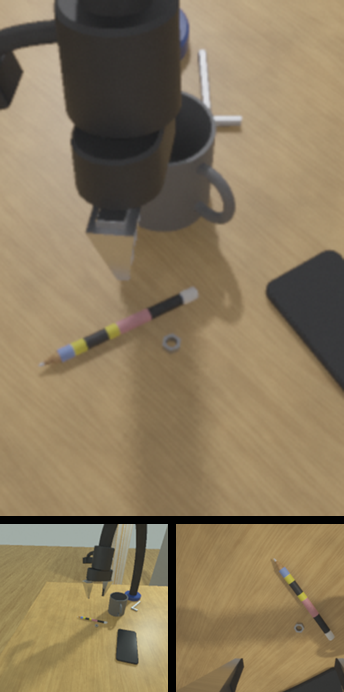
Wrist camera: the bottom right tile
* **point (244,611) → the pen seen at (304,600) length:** 9.6 cm
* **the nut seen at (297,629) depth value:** 24.4 cm
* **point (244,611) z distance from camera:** 26.9 cm
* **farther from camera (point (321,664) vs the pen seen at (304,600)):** point (321,664)
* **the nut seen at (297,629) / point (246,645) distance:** 9.5 cm
